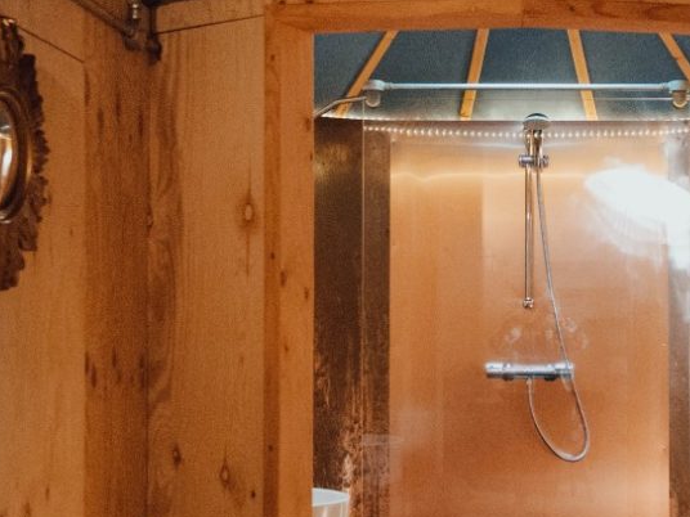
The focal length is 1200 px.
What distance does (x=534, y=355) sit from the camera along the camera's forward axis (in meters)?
5.03

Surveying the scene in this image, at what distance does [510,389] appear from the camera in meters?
5.04

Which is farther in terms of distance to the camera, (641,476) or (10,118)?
(641,476)

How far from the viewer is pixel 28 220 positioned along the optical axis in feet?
7.42

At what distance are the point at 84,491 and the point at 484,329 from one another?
8.94 ft

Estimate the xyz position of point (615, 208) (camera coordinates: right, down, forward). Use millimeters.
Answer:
(1146, -210, 4973)

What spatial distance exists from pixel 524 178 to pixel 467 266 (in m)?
0.45

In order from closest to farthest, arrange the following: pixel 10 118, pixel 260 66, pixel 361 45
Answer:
pixel 10 118 → pixel 260 66 → pixel 361 45

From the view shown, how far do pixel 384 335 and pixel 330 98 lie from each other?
0.98 metres

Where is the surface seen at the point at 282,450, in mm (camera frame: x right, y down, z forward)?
(-134, 437, 2779)

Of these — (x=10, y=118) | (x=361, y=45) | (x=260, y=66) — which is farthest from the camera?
(x=361, y=45)

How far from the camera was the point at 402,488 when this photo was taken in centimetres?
498

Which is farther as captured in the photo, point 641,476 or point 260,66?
point 641,476

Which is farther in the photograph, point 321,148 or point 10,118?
point 321,148

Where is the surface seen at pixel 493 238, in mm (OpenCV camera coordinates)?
(635, -85, 5058)

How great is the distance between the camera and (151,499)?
9.32 feet

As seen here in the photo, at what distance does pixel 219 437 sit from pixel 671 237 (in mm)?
2689

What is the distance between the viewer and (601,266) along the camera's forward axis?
197 inches

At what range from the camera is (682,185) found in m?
4.80

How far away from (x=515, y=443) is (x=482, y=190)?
1077 millimetres

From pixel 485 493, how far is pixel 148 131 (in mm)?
2687

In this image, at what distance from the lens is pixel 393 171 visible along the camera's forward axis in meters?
5.02

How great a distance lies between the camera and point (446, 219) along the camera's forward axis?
5.06 m
